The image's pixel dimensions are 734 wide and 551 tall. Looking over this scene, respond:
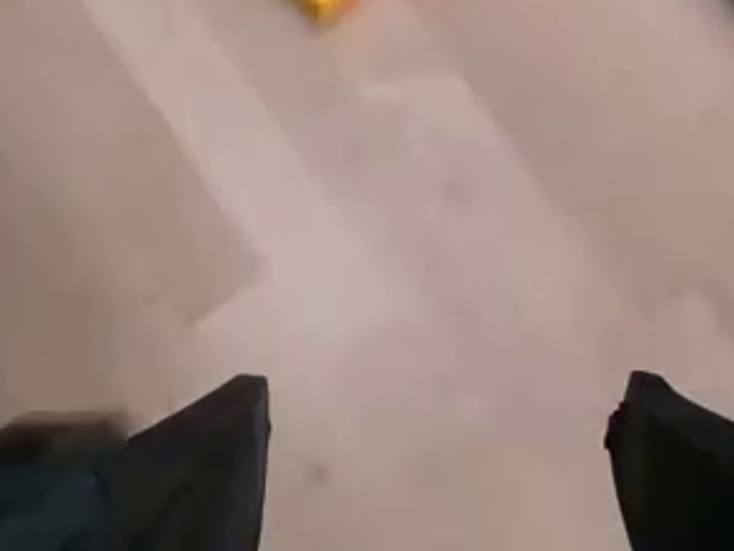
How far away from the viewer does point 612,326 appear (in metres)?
0.41

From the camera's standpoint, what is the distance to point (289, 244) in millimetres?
405

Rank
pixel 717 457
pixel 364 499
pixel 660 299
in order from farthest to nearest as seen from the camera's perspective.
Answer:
pixel 660 299, pixel 364 499, pixel 717 457

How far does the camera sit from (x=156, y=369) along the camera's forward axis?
1.276 feet

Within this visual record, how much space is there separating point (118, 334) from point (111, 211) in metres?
0.06

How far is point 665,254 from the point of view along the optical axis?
41.8 centimetres

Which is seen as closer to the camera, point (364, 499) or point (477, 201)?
point (364, 499)

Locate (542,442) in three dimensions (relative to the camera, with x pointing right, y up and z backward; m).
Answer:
(0.085, -0.081, -0.396)

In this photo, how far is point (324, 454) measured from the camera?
387mm

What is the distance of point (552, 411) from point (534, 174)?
12.2 cm

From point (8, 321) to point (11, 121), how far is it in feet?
0.33

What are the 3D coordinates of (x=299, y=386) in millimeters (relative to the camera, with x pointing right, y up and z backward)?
(-33, -53, -392)

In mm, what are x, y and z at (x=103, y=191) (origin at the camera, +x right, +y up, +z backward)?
(-130, 42, -403)

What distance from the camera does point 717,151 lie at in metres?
0.43

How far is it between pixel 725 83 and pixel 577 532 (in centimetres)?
25.1

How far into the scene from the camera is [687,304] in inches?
16.32

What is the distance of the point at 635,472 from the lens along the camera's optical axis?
9.9 centimetres

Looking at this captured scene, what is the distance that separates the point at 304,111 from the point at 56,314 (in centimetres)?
15.8

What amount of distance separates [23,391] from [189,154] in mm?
139

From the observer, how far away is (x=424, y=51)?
0.43 m

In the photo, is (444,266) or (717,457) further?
(444,266)

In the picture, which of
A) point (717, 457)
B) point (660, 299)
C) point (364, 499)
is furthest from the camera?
point (660, 299)

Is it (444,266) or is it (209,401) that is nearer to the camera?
(209,401)
